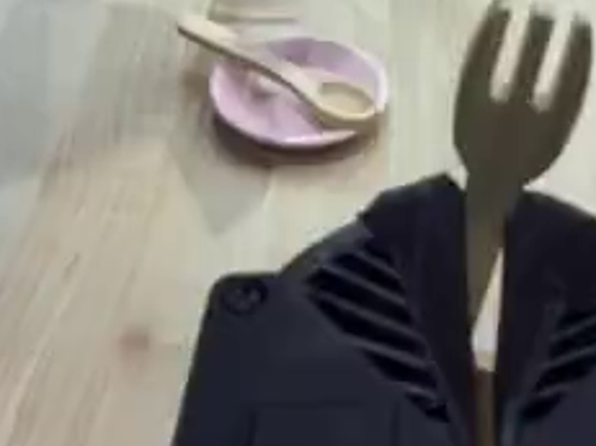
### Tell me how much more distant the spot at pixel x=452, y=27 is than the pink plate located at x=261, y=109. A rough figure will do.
Around 3 inches.

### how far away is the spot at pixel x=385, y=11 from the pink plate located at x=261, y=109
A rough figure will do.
Around 5 inches.

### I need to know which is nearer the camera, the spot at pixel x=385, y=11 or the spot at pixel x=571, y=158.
The spot at pixel x=571, y=158.

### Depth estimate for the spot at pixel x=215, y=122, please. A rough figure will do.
Around 17 inches.

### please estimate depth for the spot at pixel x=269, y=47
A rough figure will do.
Around 19 inches.

